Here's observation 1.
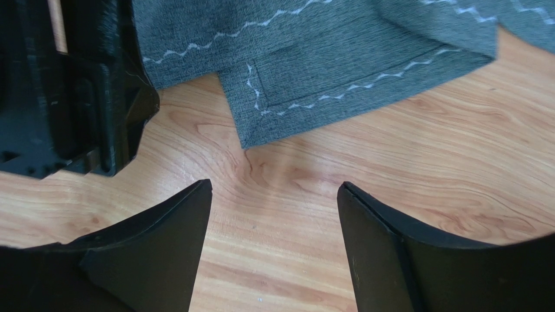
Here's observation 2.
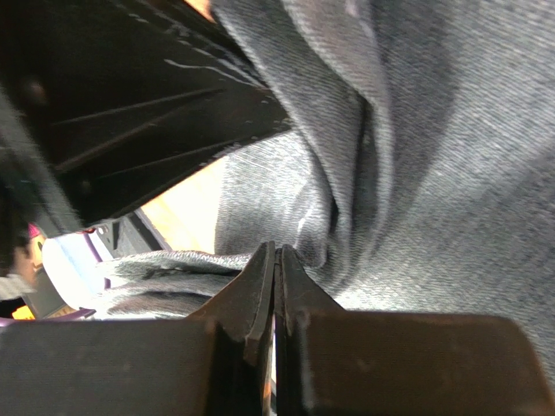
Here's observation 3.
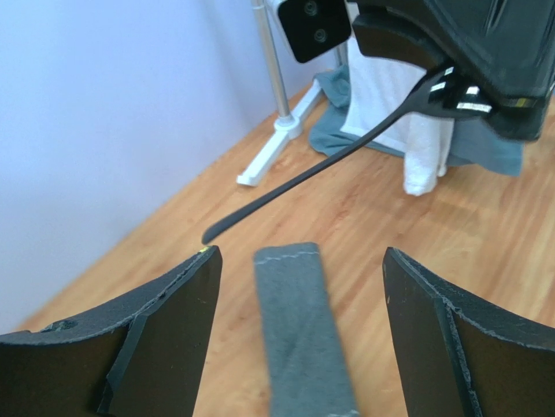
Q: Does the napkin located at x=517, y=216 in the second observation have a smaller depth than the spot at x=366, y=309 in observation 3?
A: yes
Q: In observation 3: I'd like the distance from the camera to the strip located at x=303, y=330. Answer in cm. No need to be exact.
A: approx. 43 cm
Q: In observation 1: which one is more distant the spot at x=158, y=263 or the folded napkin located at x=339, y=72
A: the folded napkin located at x=339, y=72
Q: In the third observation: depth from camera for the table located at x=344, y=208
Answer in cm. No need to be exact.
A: approx. 59 cm
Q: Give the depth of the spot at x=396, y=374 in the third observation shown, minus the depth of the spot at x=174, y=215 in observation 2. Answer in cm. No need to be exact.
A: 12 cm
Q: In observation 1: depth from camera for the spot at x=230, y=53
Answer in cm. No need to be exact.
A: approx. 20 cm
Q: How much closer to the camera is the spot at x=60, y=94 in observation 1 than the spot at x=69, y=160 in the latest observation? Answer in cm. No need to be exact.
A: 49 cm
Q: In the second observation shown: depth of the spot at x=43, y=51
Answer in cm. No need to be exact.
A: approx. 8 cm
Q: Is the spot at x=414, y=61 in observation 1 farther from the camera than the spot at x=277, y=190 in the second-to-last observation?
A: yes
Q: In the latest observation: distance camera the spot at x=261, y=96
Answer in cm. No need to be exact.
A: approx. 80 cm
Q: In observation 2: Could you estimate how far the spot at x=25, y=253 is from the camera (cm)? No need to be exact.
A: approx. 9 cm
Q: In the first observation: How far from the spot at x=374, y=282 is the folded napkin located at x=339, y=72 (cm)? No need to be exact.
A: approx. 15 cm
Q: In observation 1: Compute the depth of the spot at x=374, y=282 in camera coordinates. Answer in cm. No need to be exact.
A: approx. 9 cm
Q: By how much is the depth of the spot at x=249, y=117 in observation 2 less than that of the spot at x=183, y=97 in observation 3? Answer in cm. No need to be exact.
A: 56 cm
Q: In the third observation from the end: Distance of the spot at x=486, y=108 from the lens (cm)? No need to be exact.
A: approx. 21 cm
